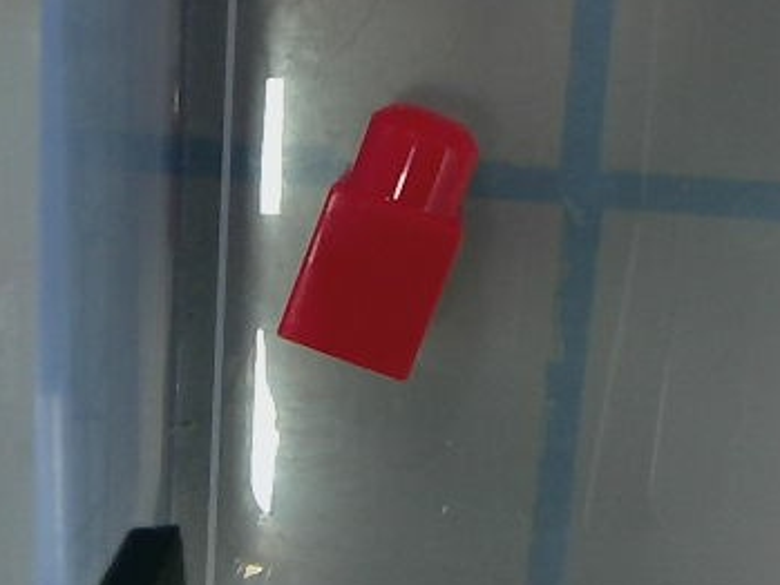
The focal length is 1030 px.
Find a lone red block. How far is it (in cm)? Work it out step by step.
Pixel: (378, 246)
Edges: (341, 359), (436, 113)
Size in the image = √((436 − 341)² + (359 − 113)²) = 264 px
Real size ≈ 5.9 cm
Depth = focal length × real size ÷ size in the image = 1030 × 5.9 ÷ 264 = 23.0 cm
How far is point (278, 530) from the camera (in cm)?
27.4
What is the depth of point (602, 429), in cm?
26.8
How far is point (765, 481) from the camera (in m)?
0.27
